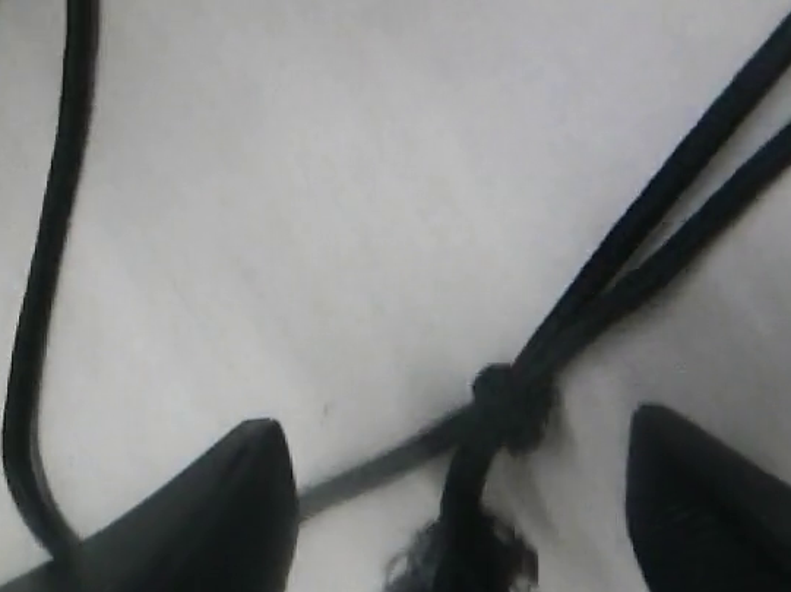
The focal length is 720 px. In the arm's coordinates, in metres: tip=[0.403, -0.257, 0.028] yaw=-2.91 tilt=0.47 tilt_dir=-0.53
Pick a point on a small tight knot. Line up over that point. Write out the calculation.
Small tight knot: at (499, 402)
Where the gripper would land: (528, 438)
Error right in the image ≈ -0.006 m
Error up in the image ≈ 0.009 m
Image right, in the arm's axes = (cos(yaw), sin(yaw)) = (cos(-2.91), sin(-2.91)) = (-0.973, -0.230)
Image up, in the arm's axes = (-sin(yaw), cos(yaw)) = (0.230, -0.973)
Move = error right · image right + error up · image up = -0.006 · (-0.973, -0.230) + 0.009 · (0.230, -0.973) = (0.008, -0.007) m
New position = tip + move = (0.403, -0.257) + (0.008, -0.007) = (0.411, -0.264) m
Distance to move = √(0.008² + (-0.007)²) = 0.011 m
Lined up before moving (within 0.02 m)? 0.011 < 0.02, so yes
